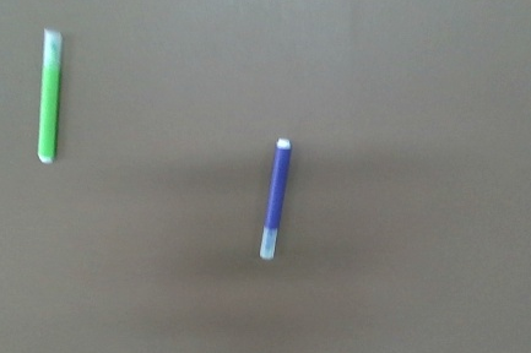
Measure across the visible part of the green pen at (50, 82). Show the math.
Physical span ≈ 13.2 cm
Opposite edges: (46, 163), (53, 31)
Apparent span = √((53 - 46)² + (163 - 31)²) = 132 px
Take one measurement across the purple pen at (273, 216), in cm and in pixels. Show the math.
Physical span ≈ 13.2 cm
Opposite edges: (267, 259), (285, 139)
Apparent span = √((285 - 267)² + (259 - 139)²) = 121 px
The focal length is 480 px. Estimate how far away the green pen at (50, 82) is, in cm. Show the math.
Distance = focal length · physical span / apparent span = 480 · 13.2 / 132 = 48.0 cm
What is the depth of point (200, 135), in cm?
48.4
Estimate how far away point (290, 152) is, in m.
0.479
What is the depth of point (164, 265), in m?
0.538
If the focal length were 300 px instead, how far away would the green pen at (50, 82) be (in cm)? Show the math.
Distance = focal length · physical span / apparent span = 300 · 13.2 / 132 = 30.0 cm
